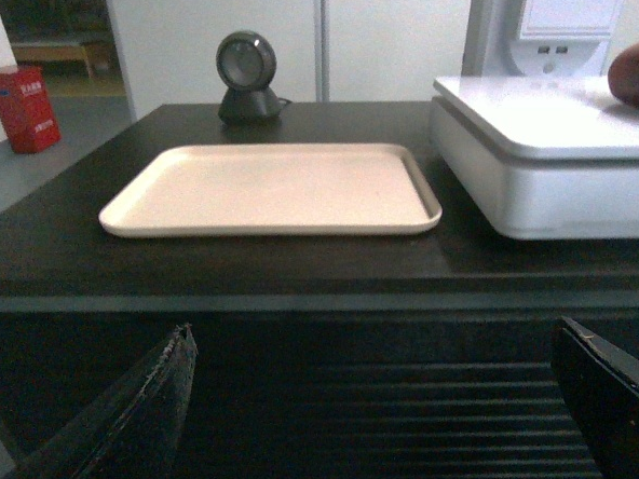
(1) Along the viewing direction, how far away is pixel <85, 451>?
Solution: 2.6 inches
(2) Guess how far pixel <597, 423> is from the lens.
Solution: 3.2 inches
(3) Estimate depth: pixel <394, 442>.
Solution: 15.3 inches
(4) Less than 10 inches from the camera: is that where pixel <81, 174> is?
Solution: nope
